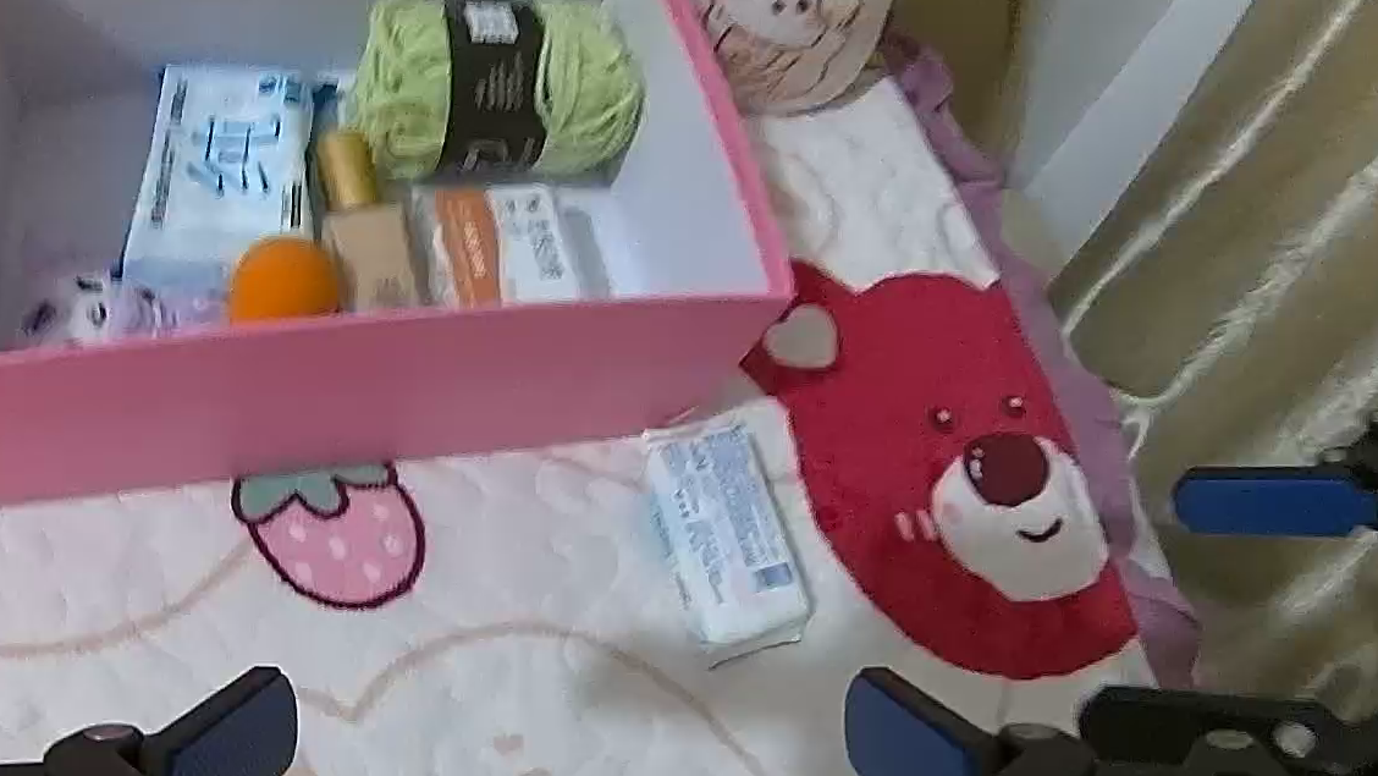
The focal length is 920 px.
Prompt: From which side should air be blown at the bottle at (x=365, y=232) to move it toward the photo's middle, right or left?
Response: left

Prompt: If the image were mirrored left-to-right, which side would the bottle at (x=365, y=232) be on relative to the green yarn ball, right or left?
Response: right

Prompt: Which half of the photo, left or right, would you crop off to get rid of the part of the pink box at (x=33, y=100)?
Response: left

